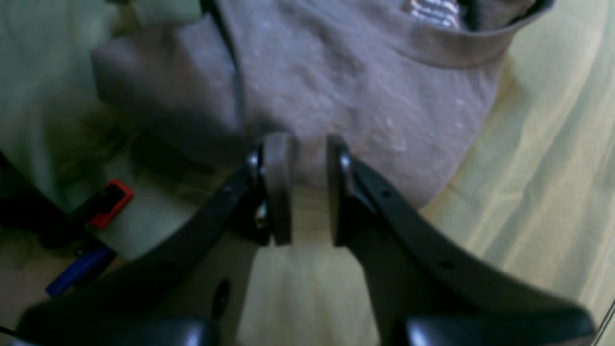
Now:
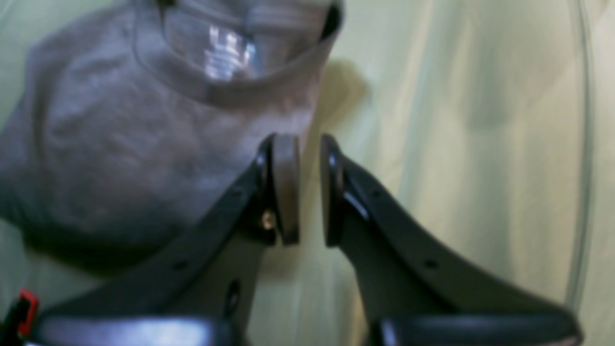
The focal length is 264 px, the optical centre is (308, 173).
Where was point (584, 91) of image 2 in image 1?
out of view
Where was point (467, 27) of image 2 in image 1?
out of view
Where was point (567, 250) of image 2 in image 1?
out of view
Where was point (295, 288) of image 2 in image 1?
hidden
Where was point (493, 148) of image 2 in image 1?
[602, 215]
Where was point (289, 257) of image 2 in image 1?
hidden
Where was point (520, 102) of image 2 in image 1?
out of view
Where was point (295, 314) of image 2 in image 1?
hidden
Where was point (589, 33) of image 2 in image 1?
out of view
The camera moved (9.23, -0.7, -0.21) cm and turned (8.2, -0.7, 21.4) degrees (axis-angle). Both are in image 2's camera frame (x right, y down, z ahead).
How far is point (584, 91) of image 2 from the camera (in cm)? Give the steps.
Same point in image 1: out of view, so can't triangulate
Estimated depth ≈ 21.0 cm
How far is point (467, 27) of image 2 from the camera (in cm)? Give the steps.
Same point in image 1: out of view, so can't triangulate
Estimated depth ≈ 23.4 cm
